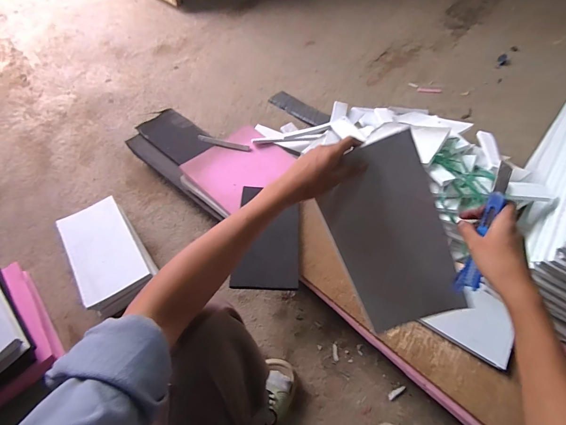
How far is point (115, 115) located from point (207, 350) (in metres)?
1.103

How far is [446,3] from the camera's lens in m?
1.599

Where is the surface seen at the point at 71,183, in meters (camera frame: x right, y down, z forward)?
(-0.671, -0.090, 1.015)

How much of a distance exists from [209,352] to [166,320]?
84mm

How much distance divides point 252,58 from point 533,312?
1.363 m

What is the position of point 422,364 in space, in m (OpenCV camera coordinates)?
(0.274, 0.298, 0.629)

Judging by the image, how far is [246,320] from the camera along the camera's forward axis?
2.512 feet

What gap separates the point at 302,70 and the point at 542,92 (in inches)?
35.62

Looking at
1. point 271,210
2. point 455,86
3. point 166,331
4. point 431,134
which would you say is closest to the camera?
point 166,331

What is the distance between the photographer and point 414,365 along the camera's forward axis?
2.060 feet

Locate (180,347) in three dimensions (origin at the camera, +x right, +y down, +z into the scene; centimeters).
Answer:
(-11.5, 15.0, 35.8)

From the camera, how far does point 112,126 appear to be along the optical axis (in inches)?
45.36

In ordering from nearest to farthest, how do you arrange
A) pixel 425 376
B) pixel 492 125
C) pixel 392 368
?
1. pixel 425 376
2. pixel 392 368
3. pixel 492 125

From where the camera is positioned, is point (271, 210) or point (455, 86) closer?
point (271, 210)

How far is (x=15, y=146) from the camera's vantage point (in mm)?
1120

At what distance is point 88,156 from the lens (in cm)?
108.8

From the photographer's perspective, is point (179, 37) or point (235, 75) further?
point (179, 37)

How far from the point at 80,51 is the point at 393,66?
54.19 inches

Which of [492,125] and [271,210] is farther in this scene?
[492,125]

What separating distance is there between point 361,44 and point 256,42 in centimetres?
47.0

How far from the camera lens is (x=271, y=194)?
391 mm

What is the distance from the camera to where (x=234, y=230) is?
0.369 metres

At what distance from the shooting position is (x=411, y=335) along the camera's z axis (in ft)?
2.174
